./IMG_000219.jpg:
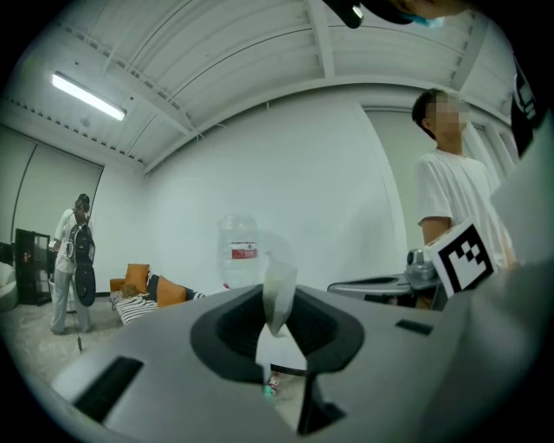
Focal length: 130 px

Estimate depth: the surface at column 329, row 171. In camera coordinates, the surface at column 329, row 171 has a depth of 92.8cm.
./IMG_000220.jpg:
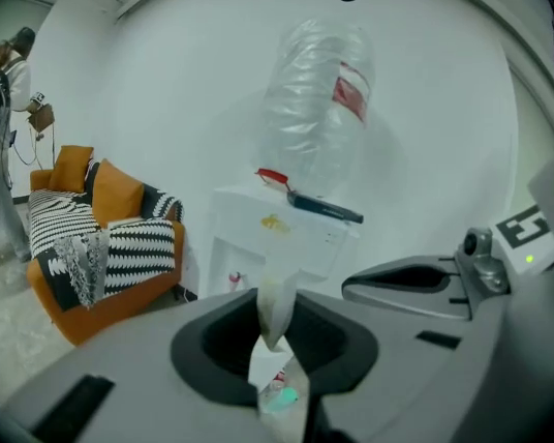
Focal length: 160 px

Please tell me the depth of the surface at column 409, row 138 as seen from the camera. The surface at column 409, row 138 appears at a camera distance of 43.4cm.
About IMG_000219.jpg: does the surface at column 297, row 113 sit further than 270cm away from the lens no
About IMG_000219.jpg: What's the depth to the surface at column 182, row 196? Looking through the camera, the surface at column 182, row 196 is about 151.1cm away.
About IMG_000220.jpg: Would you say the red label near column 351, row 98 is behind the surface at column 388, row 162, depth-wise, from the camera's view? no
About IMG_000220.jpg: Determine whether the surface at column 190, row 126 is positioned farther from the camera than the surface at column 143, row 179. no
